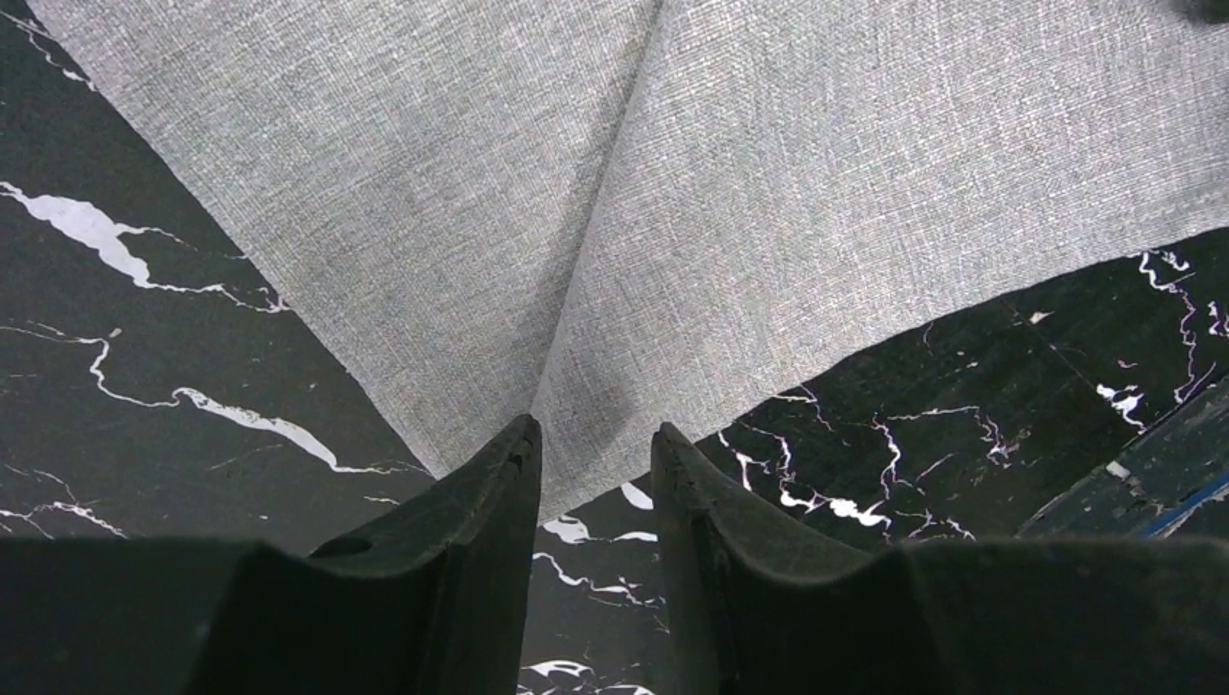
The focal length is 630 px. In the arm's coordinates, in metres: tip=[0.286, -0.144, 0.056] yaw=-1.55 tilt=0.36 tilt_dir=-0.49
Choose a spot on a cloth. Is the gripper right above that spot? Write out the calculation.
Cloth: pixel (590, 210)
Spot straight below the gripper: (578, 373)
Error right in the image: about 0.006 m
Error up in the image: about 0.040 m
Image right, in the arm's axes = (cos(yaw), sin(yaw)) = (cos(-1.55), sin(-1.55)) = (0.021, -1.000)
Image up, in the arm's axes = (-sin(yaw), cos(yaw)) = (1.000, 0.021)
Move = error right * image right + error up * image up = 0.006 * (0.021, -1.000) + 0.040 * (1.000, 0.021) = (0.040, -0.005) m
Target = tip + move = (0.286, -0.144) + (0.040, -0.005) = (0.326, -0.149) m
Distance to move = sqrt(0.040^2 + (-0.005)^2) = 0.040 m
Lined up (within 0.02 m)? 0.040 >= 0.02, so no
